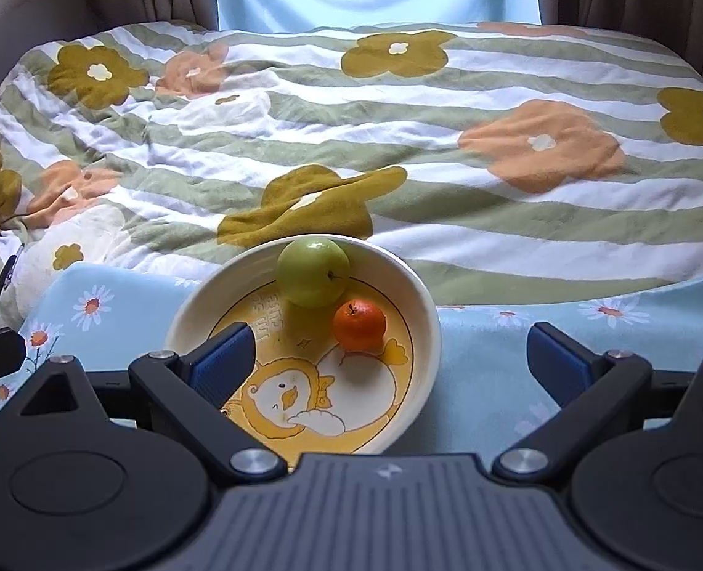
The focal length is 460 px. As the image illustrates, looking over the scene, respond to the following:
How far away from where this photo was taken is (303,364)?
0.334m

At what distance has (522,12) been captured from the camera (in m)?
1.248

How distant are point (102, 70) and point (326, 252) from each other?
1210mm

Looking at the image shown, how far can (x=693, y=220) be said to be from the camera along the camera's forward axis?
53.2 cm

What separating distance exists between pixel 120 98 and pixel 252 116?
46.7cm

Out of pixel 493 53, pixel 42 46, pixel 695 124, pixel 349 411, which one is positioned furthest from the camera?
pixel 42 46

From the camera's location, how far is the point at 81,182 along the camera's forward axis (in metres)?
0.934

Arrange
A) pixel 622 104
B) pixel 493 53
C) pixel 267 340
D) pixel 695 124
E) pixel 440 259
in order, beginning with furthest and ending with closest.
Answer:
pixel 493 53 → pixel 622 104 → pixel 695 124 → pixel 440 259 → pixel 267 340

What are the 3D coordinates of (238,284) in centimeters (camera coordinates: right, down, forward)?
(-9.4, 0.0, 37.7)

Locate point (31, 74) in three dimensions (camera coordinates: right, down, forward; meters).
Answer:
(-0.952, -0.564, 0.991)

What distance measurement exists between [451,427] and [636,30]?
1349 millimetres

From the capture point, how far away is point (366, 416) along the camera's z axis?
299 mm

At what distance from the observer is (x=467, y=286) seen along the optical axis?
1.907 feet

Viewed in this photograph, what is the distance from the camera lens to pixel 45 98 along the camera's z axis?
1.003 meters

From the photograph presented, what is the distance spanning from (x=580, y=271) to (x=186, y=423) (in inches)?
22.86

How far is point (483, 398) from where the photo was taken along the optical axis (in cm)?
29.9

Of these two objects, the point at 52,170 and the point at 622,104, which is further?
the point at 52,170

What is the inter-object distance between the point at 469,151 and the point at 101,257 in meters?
0.688

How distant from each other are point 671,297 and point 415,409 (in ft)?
0.800

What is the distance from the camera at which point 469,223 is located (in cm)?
64.5

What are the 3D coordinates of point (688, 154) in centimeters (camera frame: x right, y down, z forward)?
(59.2, -21.2, 62.5)

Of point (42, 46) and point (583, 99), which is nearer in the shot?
point (583, 99)

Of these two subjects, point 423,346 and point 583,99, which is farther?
point 583,99
